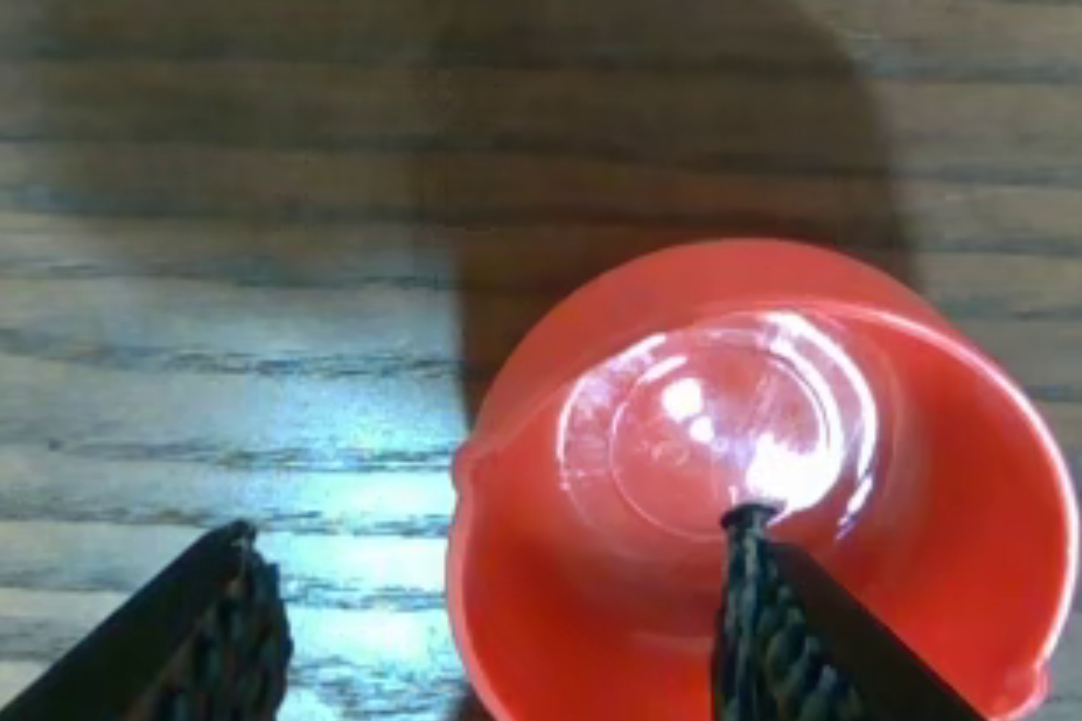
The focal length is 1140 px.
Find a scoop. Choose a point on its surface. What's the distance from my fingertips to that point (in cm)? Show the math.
Where the fingertips would meet: pixel (494, 607), depth: about 9.5 cm
Scoop: pixel (744, 376), depth: about 13.2 cm
Ahead = object depth - fingertip depth = 13.2 - 9.5 = 3.7 cm
Right of the fingertips: about 2.9 cm
Down from the fingertips: about -1.4 cm
Distance = sqrt(ahead^2 + right^2 + down^2) = sqrt(3.7^2 + 2.9^2 + (-1.4)^2) = 4.9 cm
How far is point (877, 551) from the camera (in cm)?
13.8
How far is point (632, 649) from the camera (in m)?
0.139
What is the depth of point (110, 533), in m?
0.146
